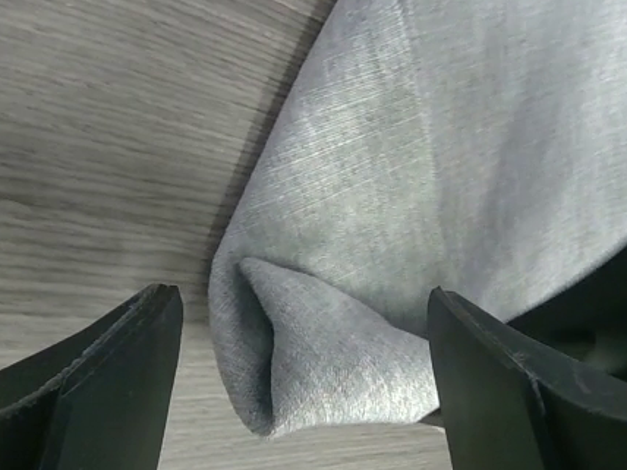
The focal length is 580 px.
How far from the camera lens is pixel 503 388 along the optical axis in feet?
0.299

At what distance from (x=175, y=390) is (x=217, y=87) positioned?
96mm

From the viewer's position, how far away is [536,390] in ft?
0.266

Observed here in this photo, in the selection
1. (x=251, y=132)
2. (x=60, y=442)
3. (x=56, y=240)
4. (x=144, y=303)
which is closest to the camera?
(x=60, y=442)

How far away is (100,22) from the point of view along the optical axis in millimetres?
145

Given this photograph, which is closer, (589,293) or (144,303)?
(144,303)

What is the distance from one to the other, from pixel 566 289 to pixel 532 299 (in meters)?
0.073

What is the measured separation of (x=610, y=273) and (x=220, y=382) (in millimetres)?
128

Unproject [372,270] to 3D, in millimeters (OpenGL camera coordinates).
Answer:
(22, -13, -213)

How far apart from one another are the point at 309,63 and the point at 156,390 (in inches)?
4.30

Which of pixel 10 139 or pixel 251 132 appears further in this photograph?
pixel 251 132

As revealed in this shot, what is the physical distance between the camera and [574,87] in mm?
251

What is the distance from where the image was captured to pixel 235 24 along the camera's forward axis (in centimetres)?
16.4

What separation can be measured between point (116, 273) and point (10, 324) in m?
0.030

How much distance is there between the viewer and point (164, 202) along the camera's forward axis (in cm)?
16.6

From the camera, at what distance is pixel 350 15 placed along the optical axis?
0.604ft

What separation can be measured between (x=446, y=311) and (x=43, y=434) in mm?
85

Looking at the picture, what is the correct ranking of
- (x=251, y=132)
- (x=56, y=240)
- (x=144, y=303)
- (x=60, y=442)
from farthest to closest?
(x=251, y=132) → (x=56, y=240) → (x=144, y=303) → (x=60, y=442)

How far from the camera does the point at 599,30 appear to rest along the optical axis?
0.252 metres

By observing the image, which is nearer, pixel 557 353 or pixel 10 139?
pixel 557 353

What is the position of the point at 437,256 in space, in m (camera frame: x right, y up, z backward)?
(0.050, -0.009, -0.231)

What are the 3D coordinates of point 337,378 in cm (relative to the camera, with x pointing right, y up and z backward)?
(0.7, -4.3, -17.2)

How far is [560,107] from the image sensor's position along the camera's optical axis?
0.817ft
